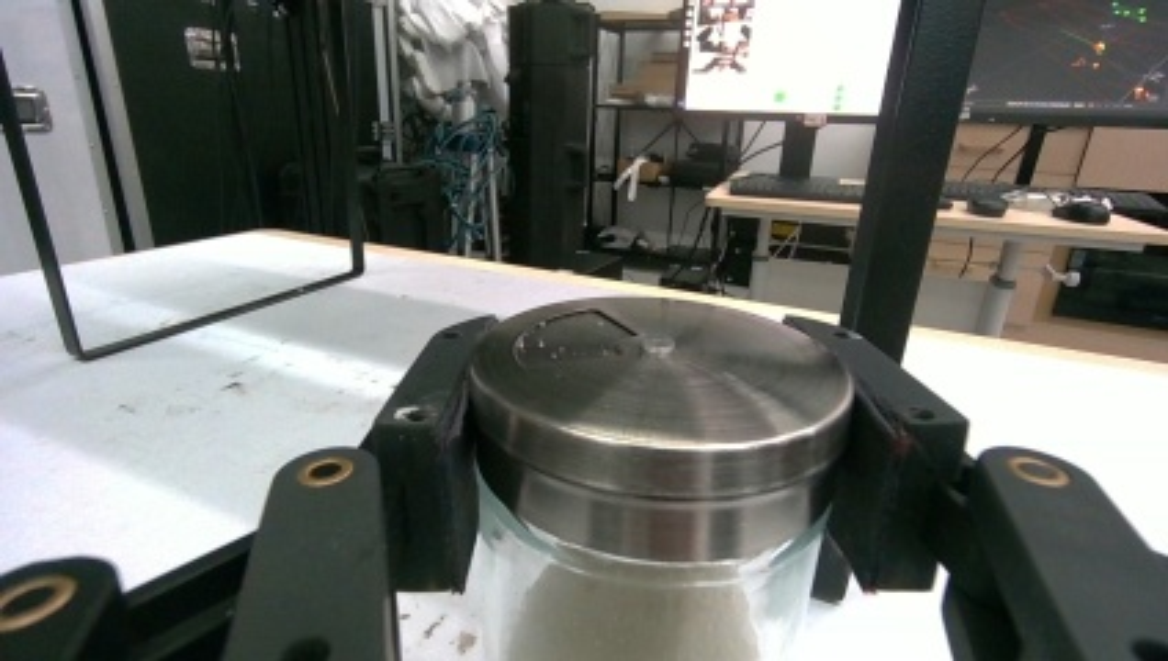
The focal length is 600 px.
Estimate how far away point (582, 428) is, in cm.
6.7
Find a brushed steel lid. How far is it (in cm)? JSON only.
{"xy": [662, 406], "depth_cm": 7.2}
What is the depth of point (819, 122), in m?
1.367
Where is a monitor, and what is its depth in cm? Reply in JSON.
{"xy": [1072, 53], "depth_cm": 121.8}
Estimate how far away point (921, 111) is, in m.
0.124
